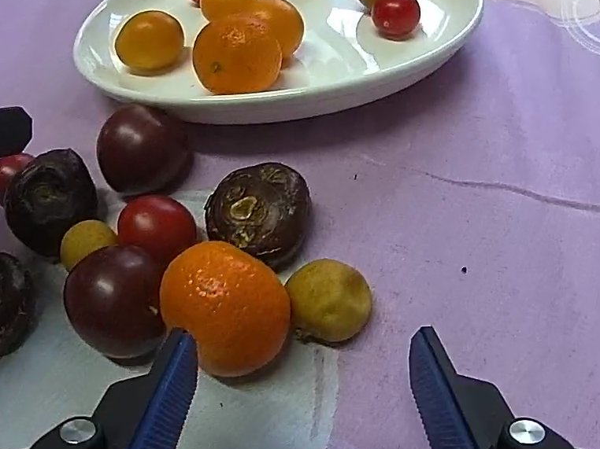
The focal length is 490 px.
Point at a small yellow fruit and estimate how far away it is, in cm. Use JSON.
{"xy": [328, 299], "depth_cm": 15.0}
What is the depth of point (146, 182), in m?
0.203
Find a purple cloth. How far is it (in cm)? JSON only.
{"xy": [579, 278], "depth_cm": 16.7}
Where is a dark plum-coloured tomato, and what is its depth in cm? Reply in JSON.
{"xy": [114, 302], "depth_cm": 14.5}
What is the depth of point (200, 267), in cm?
14.4
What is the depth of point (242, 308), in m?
0.139
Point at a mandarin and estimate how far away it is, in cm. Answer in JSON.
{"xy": [226, 307], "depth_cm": 13.9}
